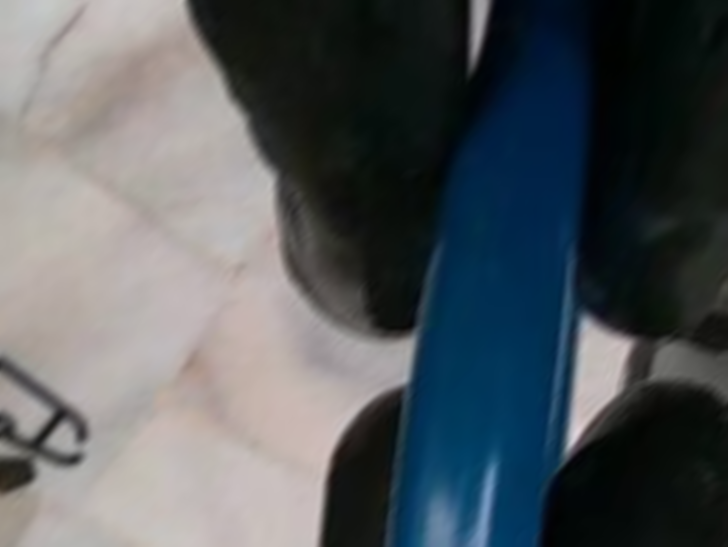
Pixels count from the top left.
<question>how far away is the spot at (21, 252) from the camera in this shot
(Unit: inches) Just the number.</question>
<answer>35.1</answer>
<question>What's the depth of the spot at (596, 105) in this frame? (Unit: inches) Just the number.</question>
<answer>3.0</answer>
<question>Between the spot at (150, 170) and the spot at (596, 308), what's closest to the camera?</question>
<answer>spot at (596, 308)</answer>
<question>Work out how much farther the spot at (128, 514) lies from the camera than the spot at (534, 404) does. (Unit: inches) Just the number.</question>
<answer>34.4</answer>
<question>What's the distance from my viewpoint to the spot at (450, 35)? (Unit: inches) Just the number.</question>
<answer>2.8</answer>
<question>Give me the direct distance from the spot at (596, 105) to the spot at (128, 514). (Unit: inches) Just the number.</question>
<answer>36.1</answer>
